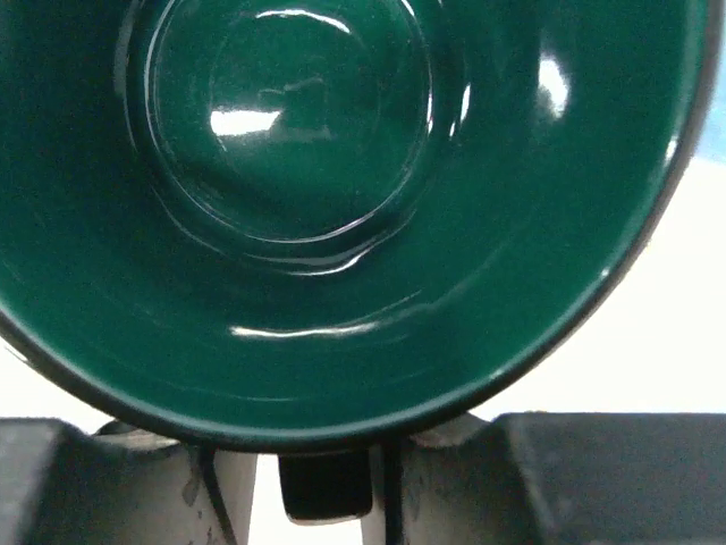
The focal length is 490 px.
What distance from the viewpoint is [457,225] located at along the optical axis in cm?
10.5

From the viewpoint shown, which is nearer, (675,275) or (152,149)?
(152,149)

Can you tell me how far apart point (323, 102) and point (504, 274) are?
0.213ft

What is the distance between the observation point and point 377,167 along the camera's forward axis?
12.4 cm

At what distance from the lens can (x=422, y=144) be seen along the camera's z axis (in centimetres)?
12.4

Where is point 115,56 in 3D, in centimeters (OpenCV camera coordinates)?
(-5.7, -5.0, 10.8)

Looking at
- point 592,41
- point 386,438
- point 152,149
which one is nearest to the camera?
point 386,438

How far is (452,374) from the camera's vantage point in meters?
0.075

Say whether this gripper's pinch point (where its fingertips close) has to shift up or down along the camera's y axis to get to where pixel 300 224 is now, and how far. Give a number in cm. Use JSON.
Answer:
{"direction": "up", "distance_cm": 3.2}

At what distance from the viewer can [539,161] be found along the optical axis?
94 millimetres

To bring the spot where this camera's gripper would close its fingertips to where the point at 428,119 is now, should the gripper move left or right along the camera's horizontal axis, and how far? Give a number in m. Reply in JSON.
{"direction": "right", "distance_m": 0.034}

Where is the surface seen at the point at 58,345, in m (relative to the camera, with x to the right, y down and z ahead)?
(-0.042, 0.010, 0.063)

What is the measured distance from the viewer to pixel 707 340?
0.171 m

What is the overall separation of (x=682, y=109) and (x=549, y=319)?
35mm

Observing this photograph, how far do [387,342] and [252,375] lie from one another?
24mm

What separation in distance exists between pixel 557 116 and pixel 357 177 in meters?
0.048

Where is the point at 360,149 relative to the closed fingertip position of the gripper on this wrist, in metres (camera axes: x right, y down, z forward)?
(0.017, -0.051, -0.024)

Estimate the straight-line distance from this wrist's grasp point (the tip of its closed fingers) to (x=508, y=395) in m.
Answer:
0.072

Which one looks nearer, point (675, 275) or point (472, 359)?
point (472, 359)

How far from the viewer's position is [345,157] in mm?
124

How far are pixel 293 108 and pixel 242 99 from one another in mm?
13

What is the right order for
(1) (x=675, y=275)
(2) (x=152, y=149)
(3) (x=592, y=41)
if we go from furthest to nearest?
(1) (x=675, y=275) → (2) (x=152, y=149) → (3) (x=592, y=41)

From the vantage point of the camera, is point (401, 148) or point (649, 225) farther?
point (401, 148)

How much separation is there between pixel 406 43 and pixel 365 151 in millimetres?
28

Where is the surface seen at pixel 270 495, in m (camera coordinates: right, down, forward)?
(-0.033, 0.079, 0.170)

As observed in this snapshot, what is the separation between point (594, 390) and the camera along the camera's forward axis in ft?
0.561

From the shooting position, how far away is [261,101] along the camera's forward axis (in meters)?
0.121
